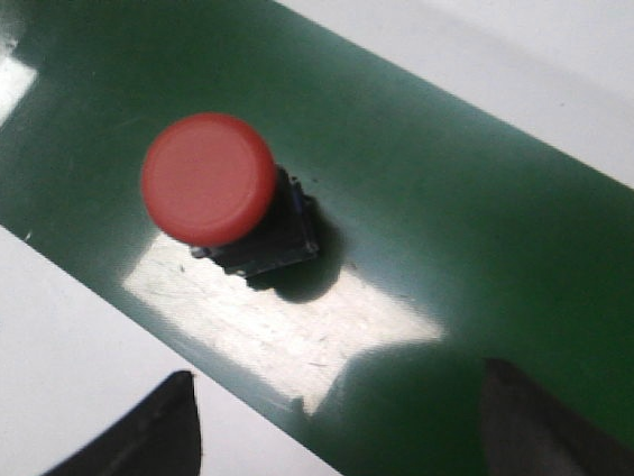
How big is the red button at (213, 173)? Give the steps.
Real span ≈ 2.8 cm
Edge pixels: (159, 227), (255, 132)
Apparent span = √((255 - 159)² + (227 - 132)²) = 135 px
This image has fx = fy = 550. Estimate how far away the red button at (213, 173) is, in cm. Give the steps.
Depth = focal length × real span / apparent span = 550 × 2.8 / 135 = 11.4 cm
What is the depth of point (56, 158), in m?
0.242
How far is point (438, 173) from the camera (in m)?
0.216
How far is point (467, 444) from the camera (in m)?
0.197
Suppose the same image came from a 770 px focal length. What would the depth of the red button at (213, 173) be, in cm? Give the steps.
Depth = focal length × real span / apparent span = 770 × 2.8 / 135 = 16.0 cm
